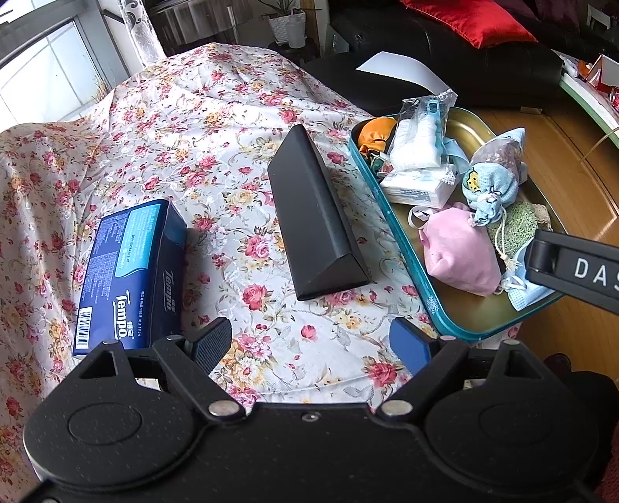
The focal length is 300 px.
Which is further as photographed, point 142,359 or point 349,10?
point 349,10

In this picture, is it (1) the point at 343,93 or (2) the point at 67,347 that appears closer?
(2) the point at 67,347

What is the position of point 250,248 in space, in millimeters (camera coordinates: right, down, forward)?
(-56, -3, 273)

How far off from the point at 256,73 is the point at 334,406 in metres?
0.56

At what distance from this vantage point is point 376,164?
29.5cm

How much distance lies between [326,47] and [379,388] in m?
1.15

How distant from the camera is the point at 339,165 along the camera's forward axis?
1.090 feet

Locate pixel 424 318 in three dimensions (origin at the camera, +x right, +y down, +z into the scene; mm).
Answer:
(98, 57, 233)

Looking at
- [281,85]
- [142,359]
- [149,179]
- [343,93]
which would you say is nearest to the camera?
[142,359]

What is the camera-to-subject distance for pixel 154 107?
45.8 centimetres

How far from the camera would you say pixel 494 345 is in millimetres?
233

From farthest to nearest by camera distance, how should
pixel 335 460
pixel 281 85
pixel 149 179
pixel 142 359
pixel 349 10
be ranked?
pixel 349 10
pixel 281 85
pixel 149 179
pixel 142 359
pixel 335 460

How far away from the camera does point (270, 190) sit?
0.31 metres

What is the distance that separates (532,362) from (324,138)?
334 mm

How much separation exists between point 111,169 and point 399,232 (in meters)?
0.43

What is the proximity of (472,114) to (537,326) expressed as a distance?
515mm

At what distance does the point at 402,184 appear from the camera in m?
0.28

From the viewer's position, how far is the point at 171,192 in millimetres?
328

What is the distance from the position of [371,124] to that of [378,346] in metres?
0.25

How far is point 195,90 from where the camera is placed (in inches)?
17.70

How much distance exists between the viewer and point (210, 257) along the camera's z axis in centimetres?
27.4

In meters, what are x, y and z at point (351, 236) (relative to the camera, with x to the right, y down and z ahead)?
(0.032, -0.011, 0.221)
